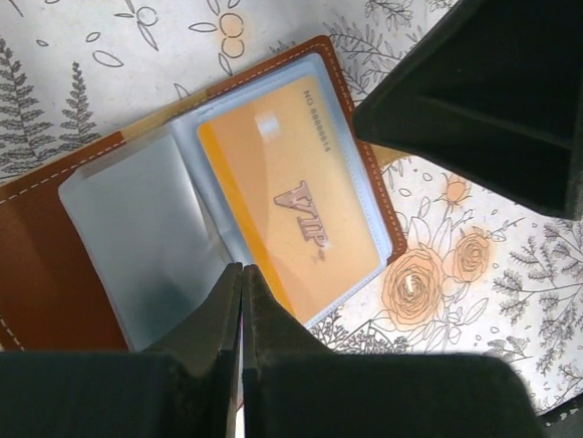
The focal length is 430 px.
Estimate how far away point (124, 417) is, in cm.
3.0
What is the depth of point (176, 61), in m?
0.15
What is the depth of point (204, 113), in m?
0.15
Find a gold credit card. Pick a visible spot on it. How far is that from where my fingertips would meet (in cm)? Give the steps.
Where the fingertips would meet: pixel (243, 273), depth ≈ 14.9 cm
Gold credit card: pixel (270, 144), depth ≈ 15.5 cm
Forward = object depth − fingertip depth = 15.5 − 14.9 = 0.6 cm
Right of the fingertips ≈ 0.9 cm
Down from the fingertips ≈ -4.5 cm
Straight-line distance = √(forward² + right² + down²) = √(0.6² + 0.9² + (-4.5)²) = 4.6 cm
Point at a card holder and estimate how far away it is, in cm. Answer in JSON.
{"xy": [4, 239], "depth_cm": 13.5}
